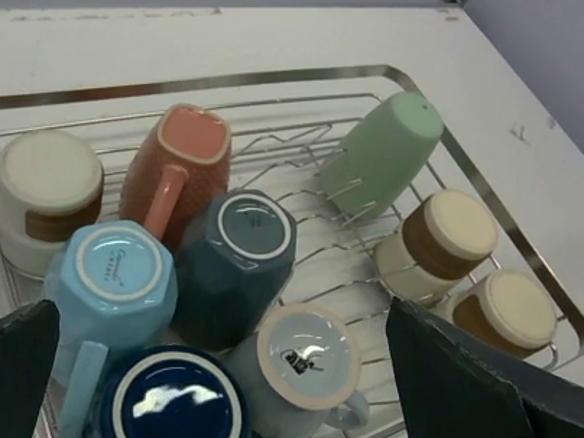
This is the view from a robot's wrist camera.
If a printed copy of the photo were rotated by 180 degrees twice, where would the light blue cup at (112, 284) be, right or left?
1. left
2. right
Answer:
1. left
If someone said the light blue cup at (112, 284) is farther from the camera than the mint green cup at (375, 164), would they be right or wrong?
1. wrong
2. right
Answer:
1. wrong
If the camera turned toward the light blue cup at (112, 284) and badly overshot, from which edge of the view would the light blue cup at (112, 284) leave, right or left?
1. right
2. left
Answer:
1. right
